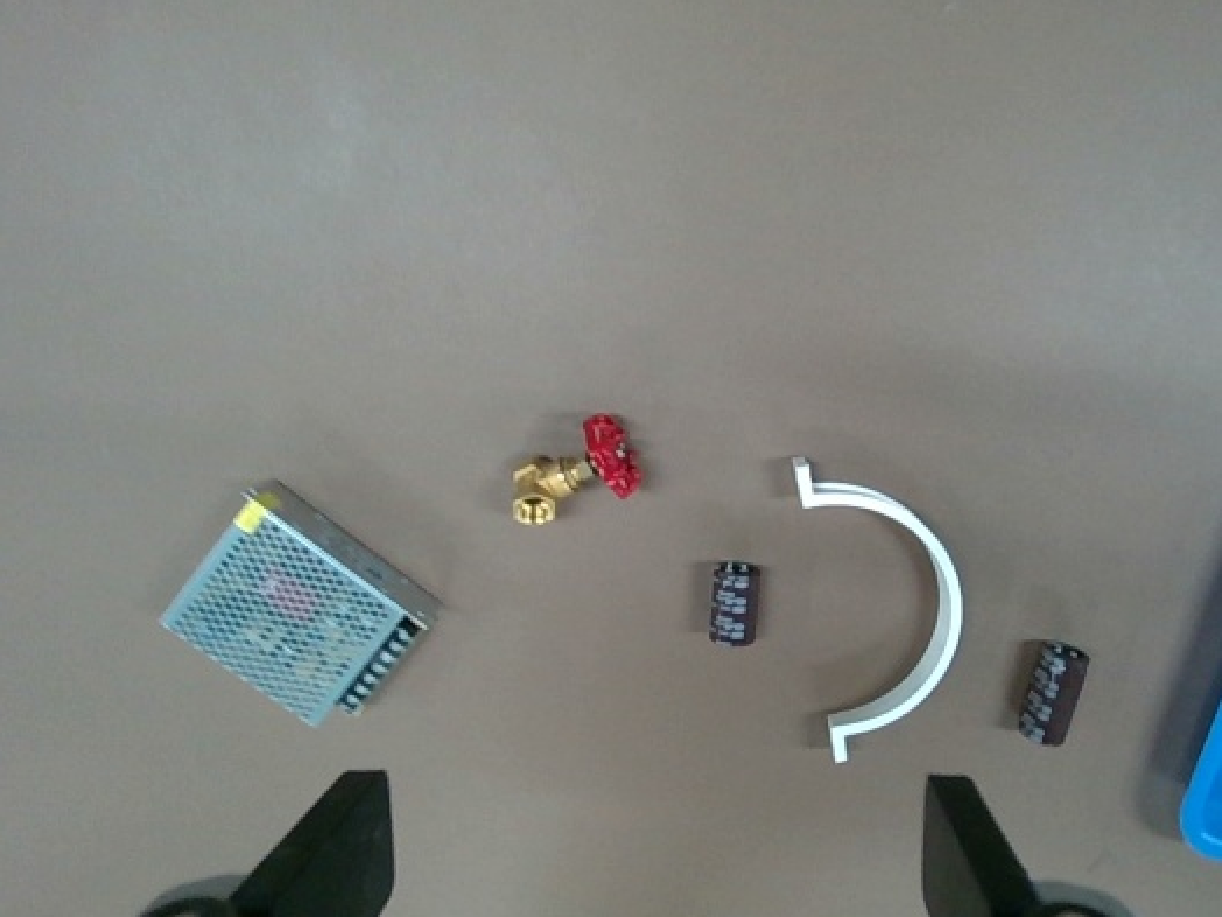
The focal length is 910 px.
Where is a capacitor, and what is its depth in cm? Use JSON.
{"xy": [1057, 680], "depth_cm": 56.6}
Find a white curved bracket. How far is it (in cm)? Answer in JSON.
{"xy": [922, 680], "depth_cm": 57.3}
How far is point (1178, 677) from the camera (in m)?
0.602
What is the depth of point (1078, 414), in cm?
56.0
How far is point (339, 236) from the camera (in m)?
0.520
